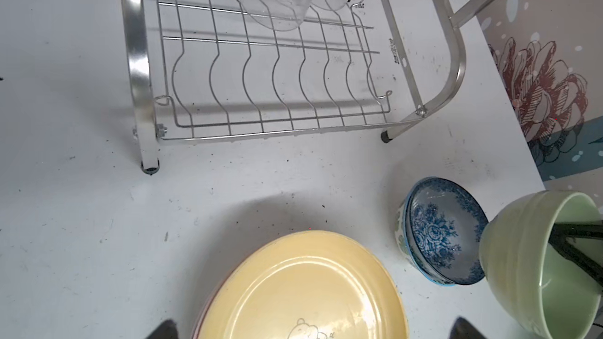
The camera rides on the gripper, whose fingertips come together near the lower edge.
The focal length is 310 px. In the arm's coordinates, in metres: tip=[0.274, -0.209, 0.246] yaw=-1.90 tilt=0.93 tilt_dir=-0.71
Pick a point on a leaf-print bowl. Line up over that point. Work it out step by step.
Leaf-print bowl: at (447, 220)
Going straight down, the gripper lands at: (205, 305)
Error right in the picture: about 0.305 m
Error up in the picture: about 0.087 m
Picture right, in the arm's axes = (cos(yaw), sin(yaw)) = (cos(-1.90), sin(-1.90)) = (-0.323, -0.946)
Picture up, in the arm's axes = (-sin(yaw), cos(yaw)) = (0.946, -0.323)
Move = error right * picture right + error up * picture up = 0.305 * (-0.323, -0.946) + 0.087 * (0.946, -0.323) = (-0.016, -0.317) m
New position = tip + move = (0.274, -0.209) + (-0.016, -0.317) = (0.258, -0.526) m
Distance to move = sqrt((-0.016)^2 + (-0.317)^2) = 0.317 m
Lined up before moving (within 0.02 m)? 0.317 >= 0.02, so no
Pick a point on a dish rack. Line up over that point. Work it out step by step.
Dish rack: at (230, 80)
Going straight down, the gripper lands at: (205, 305)
Error right in the picture: about 0.010 m
Error up in the picture: about 0.227 m
Picture right, in the arm's axes = (cos(yaw), sin(yaw)) = (cos(-1.90), sin(-1.90)) = (-0.323, -0.946)
Picture up, in the arm's axes = (-sin(yaw), cos(yaw)) = (0.946, -0.323)
Move = error right * picture right + error up * picture up = 0.010 * (-0.323, -0.946) + 0.227 * (0.946, -0.323) = (0.212, -0.083) m
New position = tip + move = (0.274, -0.209) + (0.212, -0.083) = (0.486, -0.292) m
Distance to move = sqrt(0.212^2 + (-0.083)^2) = 0.228 m
Lined up before moving (within 0.02 m)? 0.228 >= 0.02, so no
